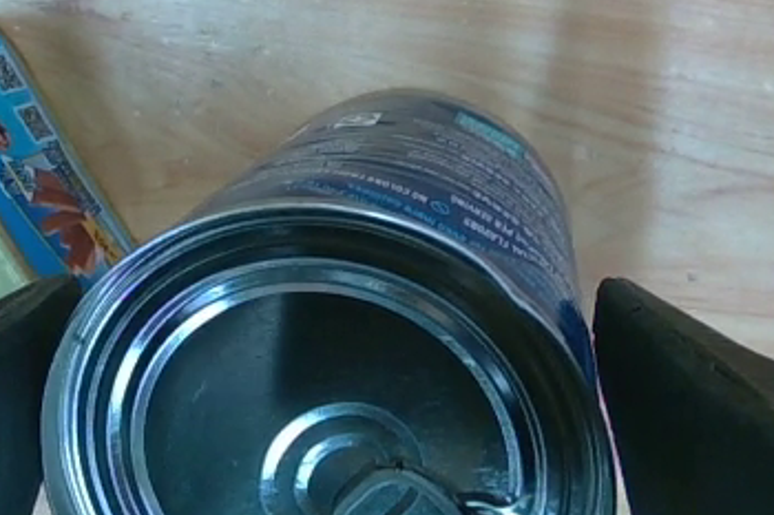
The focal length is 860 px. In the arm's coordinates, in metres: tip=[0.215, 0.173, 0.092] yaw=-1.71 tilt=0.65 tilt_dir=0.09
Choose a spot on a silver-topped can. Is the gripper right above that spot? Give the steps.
Silver-topped can: at (337, 482)
Where the gripper would land: (334, 301)
Offset right in the image ≈ 0.006 m
Offset up in the image ≈ -0.019 m
Image right, in the arm's axes = (cos(yaw), sin(yaw)) = (cos(-1.71), sin(-1.71)) = (-0.139, -0.990)
Image up, in the arm's axes = (-sin(yaw), cos(yaw)) = (0.990, -0.139)
Move = offset right * image right + offset up * image up = 0.006 * (-0.139, -0.990) + (-0.019) * (0.990, -0.139) = (-0.020, -0.003) m
New position = tip + move = (0.215, 0.173) + (-0.020, -0.003) = (0.195, 0.170) m
Length of the move = sqrt((-0.020)^2 + (-0.003)^2) = 0.02022 m
Lined up (within 0.02 m)? 0.02022 >= 0.02, so no
